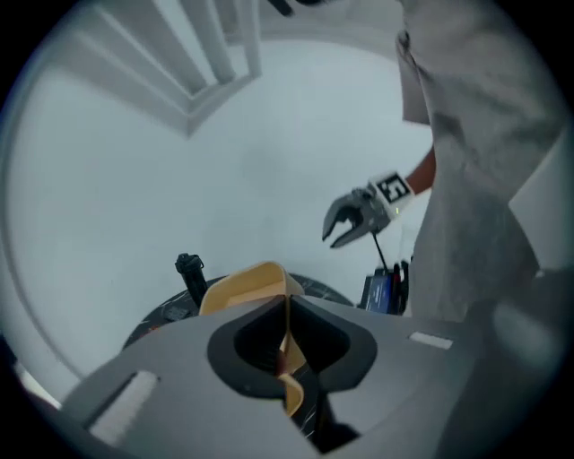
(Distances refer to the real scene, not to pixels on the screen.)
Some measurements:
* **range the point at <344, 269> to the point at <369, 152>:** 84 centimeters
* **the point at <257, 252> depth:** 88 centimeters
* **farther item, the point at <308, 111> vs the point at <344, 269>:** the point at <344, 269>
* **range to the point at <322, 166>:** 78 centimeters
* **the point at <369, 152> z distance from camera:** 76 centimeters
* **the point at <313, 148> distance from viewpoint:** 76 centimeters
